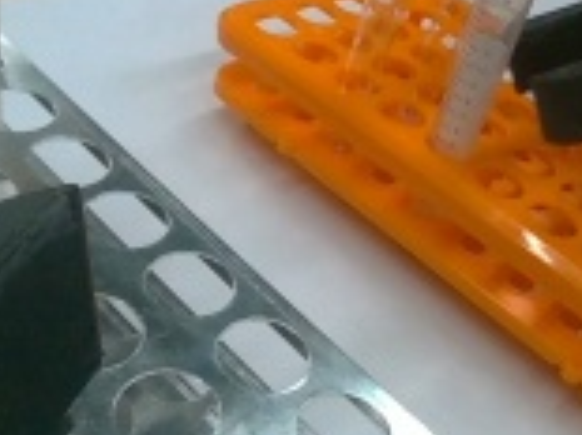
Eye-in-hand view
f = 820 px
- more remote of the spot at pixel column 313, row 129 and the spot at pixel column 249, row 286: spot at pixel column 313, row 129
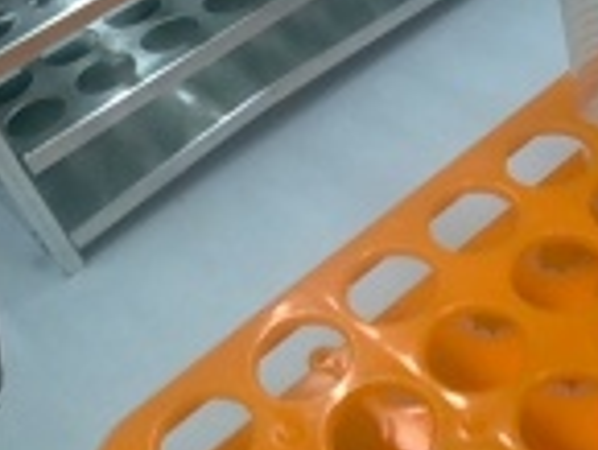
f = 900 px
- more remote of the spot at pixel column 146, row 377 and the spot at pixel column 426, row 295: spot at pixel column 146, row 377
